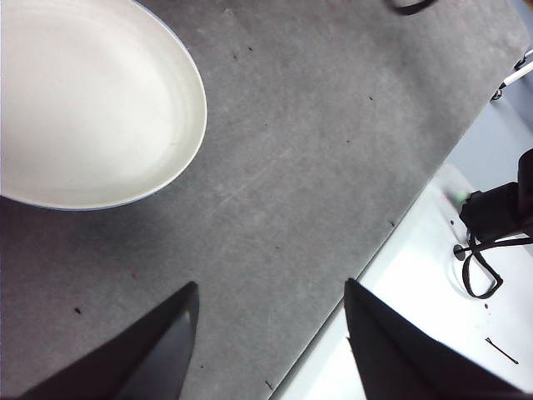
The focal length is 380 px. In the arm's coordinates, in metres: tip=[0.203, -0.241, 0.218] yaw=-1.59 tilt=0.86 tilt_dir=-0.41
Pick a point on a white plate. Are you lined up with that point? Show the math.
White plate: pixel (82, 100)
Going straight down, the gripper lands at: (168, 336)
Offset right in the image: about -0.090 m
Offset up in the image: about 0.174 m
Image right, in the arm's axes = (cos(yaw), sin(yaw)) = (cos(-1.59), sin(-1.59)) = (-0.019, -1.000)
Image up, in the arm's axes = (-sin(yaw), cos(yaw)) = (1.000, -0.019)
Move = offset right * image right + offset up * image up = -0.090 * (-0.019, -1.000) + 0.174 * (1.000, -0.019) = (0.176, 0.087) m
New position = tip + move = (0.203, -0.241) + (0.176, 0.087) = (0.379, -0.154) m
Distance to move = sqrt(0.176^2 + 0.087^2) = 0.196 m
Lined up (within 0.02 m)? 0.196 >= 0.02, so no
